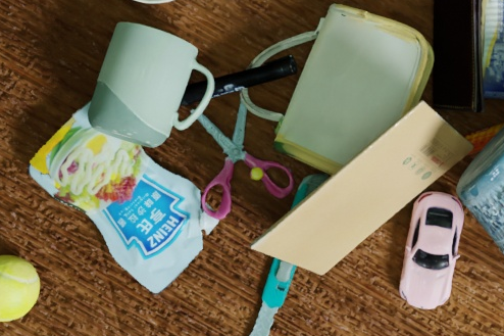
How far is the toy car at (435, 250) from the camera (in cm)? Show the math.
Opposite edges: (442, 192), (422, 309)
True span parallel to the image plane ≈ 12.1 cm
Span in pixels = √((442 − 422)² + (309 − 192)²) = 119 px
Focal length ≈ 940 px
Depth = focal length × true span ÷ span in pixels = 940 × 12.1 ÷ 119 = 95.6 cm
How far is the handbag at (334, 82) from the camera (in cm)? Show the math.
Opposite edges: (276, 147), (418, 31)
True span parallel to the image plane ≈ 18.6 cm
Span in pixels = √((418 − 276)² + (147 − 31)²) = 183 px
Depth = focal length × true span ÷ span in pixels = 940 × 18.6 ÷ 183 = 95.5 cm
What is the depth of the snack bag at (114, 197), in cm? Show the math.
Opposite edges: (61, 126), (193, 260)
True span parallel to the image plane ≈ 19.2 cm
Span in pixels = √((193 − 61)² + (260 − 126)²) = 188 px
Depth = focal length × true span ÷ span in pixels = 940 × 19.2 ÷ 188 = 96.0 cm
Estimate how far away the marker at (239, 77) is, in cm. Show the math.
Opposite edges: (182, 97), (296, 62)
True span parallel to the image plane ≈ 12.1 cm
Span in pixels = √((296 − 182)² + (97 − 62)²) = 119 px
Depth = focal length × true span ÷ span in pixels = 940 × 12.1 ÷ 119 = 95.6 cm
